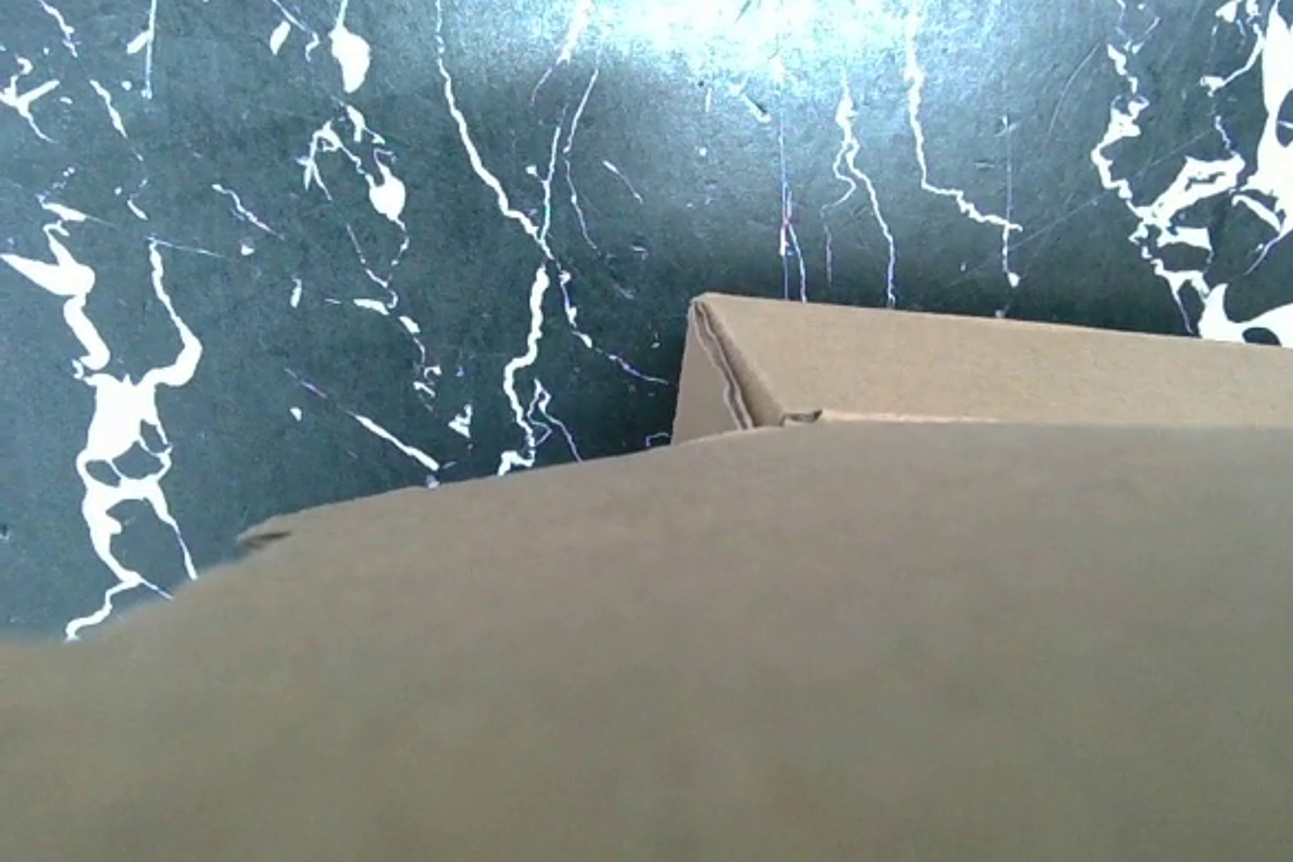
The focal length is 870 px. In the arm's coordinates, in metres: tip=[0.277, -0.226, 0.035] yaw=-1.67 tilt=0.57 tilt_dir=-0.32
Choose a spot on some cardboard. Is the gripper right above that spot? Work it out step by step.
Cardboard: pixel (764, 361)
Spot straight below the gripper: (665, 482)
Offset right in the picture ≈ 0.007 m
Offset up in the picture ≈ 0.037 m
Picture right, in the arm's axes = (cos(yaw), sin(yaw)) = (cos(-1.67), sin(-1.67)) = (-0.099, -0.995)
Picture up, in the arm's axes = (-sin(yaw), cos(yaw)) = (0.995, -0.099)
Move = offset right × picture right + offset up × picture up = 0.007 × (-0.099, -0.995) + 0.037 × (0.995, -0.099) = (0.036, -0.011) m
New position = tip + move = (0.277, -0.226) + (0.036, -0.011) = (0.313, -0.237) m
Length of the move = √(0.036² + (-0.011)²) = 0.038 m
Lined up (within 0.02 m)? 0.038 ≥ 0.02, so no
